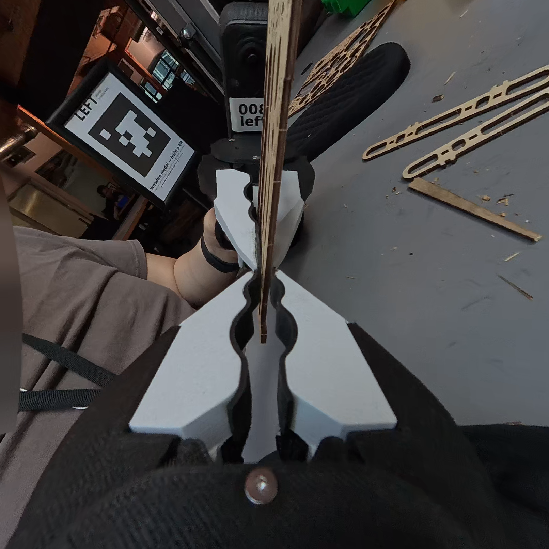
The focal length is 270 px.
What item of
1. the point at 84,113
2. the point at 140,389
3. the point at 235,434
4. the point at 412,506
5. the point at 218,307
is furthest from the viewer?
the point at 84,113

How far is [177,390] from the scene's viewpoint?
69mm

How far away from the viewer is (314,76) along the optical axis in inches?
22.42

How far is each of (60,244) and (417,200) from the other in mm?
388

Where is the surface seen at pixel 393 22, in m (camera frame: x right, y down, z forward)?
(0.167, -0.354, 0.426)

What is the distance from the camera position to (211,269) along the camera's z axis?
0.363 m

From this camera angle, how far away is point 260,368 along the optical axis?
0.699ft

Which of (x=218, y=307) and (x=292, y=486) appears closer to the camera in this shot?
(x=292, y=486)

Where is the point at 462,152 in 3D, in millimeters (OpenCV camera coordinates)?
(123, -79, 192)

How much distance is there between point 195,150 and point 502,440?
94.6 cm

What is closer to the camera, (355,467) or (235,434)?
(355,467)

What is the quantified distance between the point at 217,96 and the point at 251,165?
117.8 centimetres

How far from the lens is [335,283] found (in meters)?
0.209

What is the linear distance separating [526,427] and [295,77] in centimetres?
86.5

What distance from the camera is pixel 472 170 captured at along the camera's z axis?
0.181 m

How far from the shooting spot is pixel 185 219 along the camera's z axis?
4.057 m

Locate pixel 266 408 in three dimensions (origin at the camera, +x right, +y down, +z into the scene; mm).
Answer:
(-7, 95, 186)

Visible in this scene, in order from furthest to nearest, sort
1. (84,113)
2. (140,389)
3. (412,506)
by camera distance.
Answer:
(84,113), (140,389), (412,506)

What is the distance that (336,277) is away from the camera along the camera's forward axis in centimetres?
21.3

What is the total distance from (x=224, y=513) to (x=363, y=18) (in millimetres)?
765

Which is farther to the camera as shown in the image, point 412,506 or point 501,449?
point 501,449

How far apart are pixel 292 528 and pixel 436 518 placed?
0.024 metres

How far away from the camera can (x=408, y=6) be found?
0.418 m
